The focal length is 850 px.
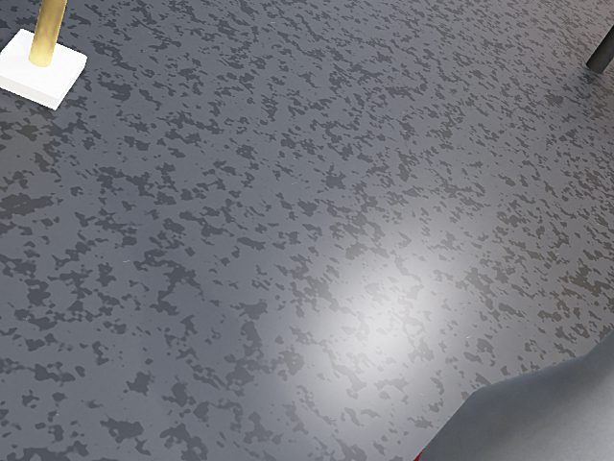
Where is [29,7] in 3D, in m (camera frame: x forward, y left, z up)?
(0.775, 0.253, 0.203)

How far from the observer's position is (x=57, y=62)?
70.5cm

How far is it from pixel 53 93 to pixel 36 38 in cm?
4.6

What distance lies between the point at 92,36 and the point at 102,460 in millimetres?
442

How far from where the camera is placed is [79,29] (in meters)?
0.78

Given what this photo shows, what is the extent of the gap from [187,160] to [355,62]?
32.6cm

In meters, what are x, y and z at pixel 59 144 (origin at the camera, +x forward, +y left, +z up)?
(0.656, 0.191, 0.066)

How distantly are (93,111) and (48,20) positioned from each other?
80mm

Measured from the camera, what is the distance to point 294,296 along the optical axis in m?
0.64

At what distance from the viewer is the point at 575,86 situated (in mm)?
1182

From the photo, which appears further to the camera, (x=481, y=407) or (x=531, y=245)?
(x=531, y=245)

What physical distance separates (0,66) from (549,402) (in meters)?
0.52

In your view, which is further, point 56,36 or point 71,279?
point 56,36

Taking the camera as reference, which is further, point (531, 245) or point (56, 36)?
point (531, 245)

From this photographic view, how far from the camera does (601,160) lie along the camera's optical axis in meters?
1.04

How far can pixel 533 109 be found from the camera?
1.07 meters

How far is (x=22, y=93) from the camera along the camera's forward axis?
67.5 cm

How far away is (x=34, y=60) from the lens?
68.8 cm

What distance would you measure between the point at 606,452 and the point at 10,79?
21.09 inches

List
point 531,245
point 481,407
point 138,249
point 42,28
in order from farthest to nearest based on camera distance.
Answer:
1. point 531,245
2. point 42,28
3. point 138,249
4. point 481,407

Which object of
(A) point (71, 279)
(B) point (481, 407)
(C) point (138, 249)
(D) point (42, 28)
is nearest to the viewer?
(B) point (481, 407)

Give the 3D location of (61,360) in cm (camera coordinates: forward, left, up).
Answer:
(51.4, 14.8, -7.9)

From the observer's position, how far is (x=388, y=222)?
2.492 ft
